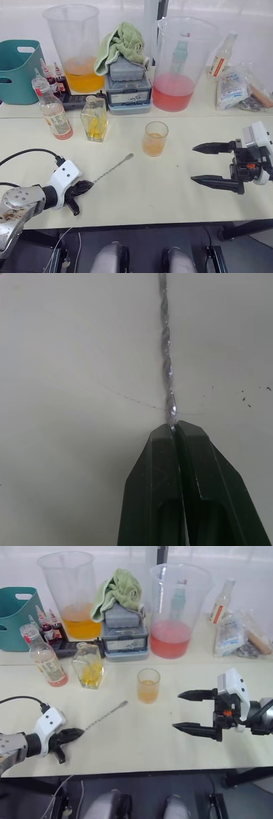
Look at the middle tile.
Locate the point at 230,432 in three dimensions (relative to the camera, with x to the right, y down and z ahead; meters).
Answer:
(0.039, 0.009, 0.092)

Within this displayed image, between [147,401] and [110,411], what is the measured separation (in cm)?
1.7

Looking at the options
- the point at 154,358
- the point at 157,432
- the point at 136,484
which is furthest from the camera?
the point at 154,358

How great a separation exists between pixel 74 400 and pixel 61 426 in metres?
0.013

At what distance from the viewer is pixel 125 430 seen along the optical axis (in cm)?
9.9

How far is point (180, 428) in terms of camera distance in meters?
0.088

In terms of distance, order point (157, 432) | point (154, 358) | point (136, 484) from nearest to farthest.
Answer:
point (136, 484) → point (157, 432) → point (154, 358)

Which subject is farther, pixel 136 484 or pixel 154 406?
pixel 154 406

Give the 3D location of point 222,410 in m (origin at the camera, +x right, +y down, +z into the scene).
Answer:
(0.037, 0.001, 0.095)

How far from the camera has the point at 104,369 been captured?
0.361 ft

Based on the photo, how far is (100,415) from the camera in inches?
4.02

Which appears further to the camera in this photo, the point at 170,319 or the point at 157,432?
the point at 170,319

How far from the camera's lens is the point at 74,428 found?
0.102m

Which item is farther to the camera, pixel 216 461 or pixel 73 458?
pixel 73 458

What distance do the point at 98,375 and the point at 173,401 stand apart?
1.50 inches

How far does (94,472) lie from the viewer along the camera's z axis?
0.091 metres

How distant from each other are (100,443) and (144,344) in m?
0.053

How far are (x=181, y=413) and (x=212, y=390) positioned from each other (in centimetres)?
1.8

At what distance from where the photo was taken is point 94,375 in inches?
4.32

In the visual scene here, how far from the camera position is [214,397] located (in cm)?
9.8

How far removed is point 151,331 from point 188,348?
0.021 meters

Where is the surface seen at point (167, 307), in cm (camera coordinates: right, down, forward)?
(1.7, -5.5, 12.0)

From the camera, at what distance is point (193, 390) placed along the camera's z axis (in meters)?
0.101
